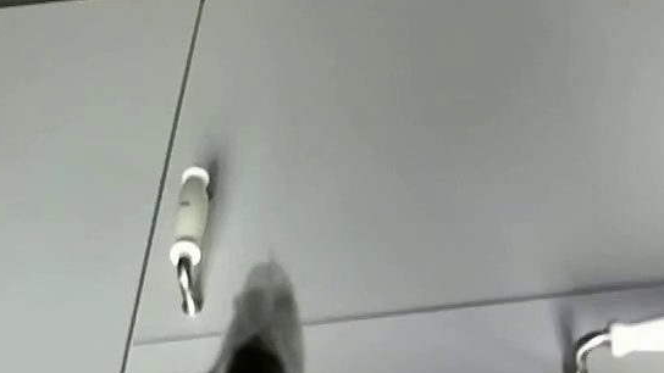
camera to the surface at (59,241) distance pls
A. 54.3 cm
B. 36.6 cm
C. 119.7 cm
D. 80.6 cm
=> A.
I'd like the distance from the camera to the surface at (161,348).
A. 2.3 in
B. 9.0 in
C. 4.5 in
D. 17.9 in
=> D.
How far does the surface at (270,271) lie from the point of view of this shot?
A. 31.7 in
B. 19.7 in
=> B.
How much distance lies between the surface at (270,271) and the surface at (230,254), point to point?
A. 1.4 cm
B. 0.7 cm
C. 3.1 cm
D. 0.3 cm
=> C.
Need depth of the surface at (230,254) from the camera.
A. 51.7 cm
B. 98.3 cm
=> A.
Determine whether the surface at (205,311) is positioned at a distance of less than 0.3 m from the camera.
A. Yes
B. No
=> B.
